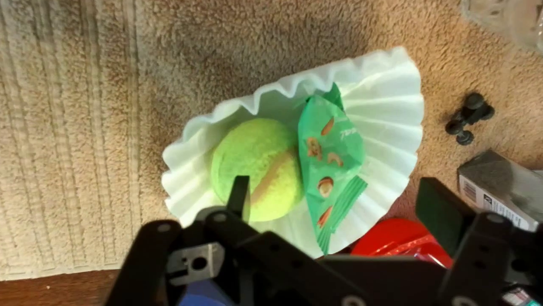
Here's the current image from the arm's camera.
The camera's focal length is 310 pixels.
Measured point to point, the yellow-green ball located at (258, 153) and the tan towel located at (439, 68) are 16.1 cm apart.
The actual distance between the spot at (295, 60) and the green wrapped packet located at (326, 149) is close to 6.4 cm.
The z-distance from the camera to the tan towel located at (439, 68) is 23.5 cm.
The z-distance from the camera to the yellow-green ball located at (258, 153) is 17.0 cm.
